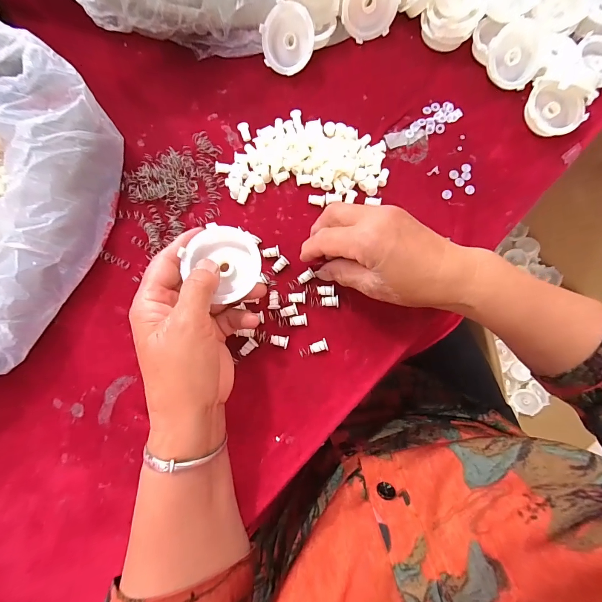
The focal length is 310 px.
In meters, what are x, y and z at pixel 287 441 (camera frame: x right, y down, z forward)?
(-0.011, 0.122, 0.274)

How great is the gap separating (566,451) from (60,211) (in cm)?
40.9

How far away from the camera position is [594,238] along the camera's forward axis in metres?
0.641

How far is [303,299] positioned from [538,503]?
21.1cm

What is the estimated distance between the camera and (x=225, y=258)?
24.3 centimetres

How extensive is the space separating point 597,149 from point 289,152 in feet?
2.119

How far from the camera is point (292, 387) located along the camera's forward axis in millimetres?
281

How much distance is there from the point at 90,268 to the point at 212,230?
13.8 centimetres

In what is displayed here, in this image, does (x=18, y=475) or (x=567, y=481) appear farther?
(x=18, y=475)

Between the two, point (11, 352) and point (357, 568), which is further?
point (11, 352)

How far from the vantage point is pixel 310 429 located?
0.900 ft

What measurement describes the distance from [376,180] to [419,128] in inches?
3.21

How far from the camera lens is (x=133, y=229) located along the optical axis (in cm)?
30.7

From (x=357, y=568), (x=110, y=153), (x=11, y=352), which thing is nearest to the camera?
(x=357, y=568)

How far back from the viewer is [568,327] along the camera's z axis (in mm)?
224

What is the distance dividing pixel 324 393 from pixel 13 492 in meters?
0.269

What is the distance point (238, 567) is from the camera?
0.225m

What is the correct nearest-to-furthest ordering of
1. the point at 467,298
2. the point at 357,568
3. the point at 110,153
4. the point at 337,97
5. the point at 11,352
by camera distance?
the point at 357,568
the point at 467,298
the point at 11,352
the point at 110,153
the point at 337,97

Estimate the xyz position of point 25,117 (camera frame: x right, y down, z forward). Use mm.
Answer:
(-215, -143, 249)

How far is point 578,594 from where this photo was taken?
14.2 centimetres

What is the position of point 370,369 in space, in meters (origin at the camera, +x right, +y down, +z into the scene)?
(0.064, 0.062, 0.285)

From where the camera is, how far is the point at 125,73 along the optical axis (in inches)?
13.40
